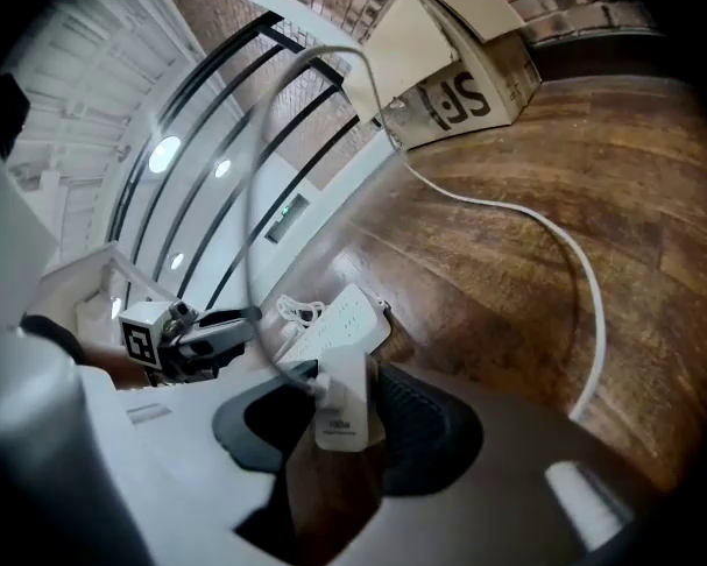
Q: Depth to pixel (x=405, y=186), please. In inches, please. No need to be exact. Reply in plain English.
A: Relative to the camera, pixel (x=405, y=186) sits at a depth of 14 inches.
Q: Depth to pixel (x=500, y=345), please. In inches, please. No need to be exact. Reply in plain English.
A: Relative to the camera, pixel (x=500, y=345) sits at a depth of 4 inches.
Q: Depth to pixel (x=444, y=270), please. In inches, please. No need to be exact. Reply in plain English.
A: Relative to the camera, pixel (x=444, y=270) sits at a depth of 7 inches.
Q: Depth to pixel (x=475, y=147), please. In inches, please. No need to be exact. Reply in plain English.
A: Relative to the camera, pixel (x=475, y=147) sits at a depth of 9 inches.
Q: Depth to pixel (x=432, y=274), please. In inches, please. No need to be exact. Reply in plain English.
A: Relative to the camera, pixel (x=432, y=274) sits at a depth of 7 inches.
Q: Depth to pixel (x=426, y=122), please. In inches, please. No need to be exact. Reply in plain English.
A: Relative to the camera, pixel (x=426, y=122) sits at a depth of 13 inches.
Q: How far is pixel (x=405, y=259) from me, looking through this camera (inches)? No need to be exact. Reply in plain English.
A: Measured from the camera, pixel (x=405, y=259) is 9 inches away.
